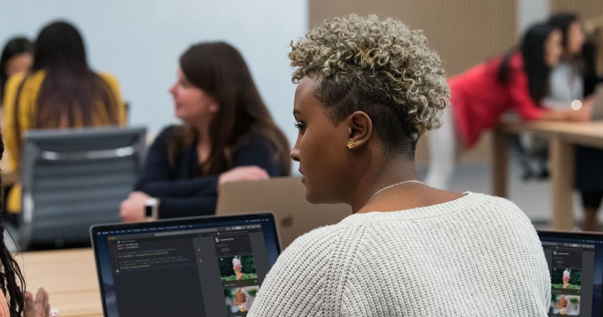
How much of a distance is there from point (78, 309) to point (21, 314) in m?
0.55

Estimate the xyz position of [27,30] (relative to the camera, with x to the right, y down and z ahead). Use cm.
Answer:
(-192, -90, 624)

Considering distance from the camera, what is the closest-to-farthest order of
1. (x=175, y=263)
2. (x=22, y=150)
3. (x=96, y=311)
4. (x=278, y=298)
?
(x=278, y=298) < (x=175, y=263) < (x=96, y=311) < (x=22, y=150)

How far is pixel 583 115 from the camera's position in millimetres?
4958

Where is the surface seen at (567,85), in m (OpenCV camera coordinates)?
(1.88, -0.51, 6.19)

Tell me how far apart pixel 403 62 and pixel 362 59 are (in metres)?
0.06

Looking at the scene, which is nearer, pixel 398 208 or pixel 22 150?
pixel 398 208

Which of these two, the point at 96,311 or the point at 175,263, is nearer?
the point at 175,263

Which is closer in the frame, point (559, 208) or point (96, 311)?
point (96, 311)

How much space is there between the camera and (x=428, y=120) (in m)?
1.23

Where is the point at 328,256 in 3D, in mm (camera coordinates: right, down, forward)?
(33, 119, 1071)

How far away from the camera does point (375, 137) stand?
1.21 meters

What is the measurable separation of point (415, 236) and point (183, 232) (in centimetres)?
66

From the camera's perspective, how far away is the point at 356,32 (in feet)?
3.99

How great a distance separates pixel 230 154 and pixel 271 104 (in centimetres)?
335

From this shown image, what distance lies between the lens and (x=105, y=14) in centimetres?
613

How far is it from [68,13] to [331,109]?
5286mm

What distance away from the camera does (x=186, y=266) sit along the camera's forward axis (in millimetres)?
1644

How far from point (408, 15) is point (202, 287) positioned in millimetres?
6376

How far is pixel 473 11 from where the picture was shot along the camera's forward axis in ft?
26.5

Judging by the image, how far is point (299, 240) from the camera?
3.66 ft

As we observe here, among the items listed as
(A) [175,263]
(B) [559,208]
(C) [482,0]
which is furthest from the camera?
(C) [482,0]

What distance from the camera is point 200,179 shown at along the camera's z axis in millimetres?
2684
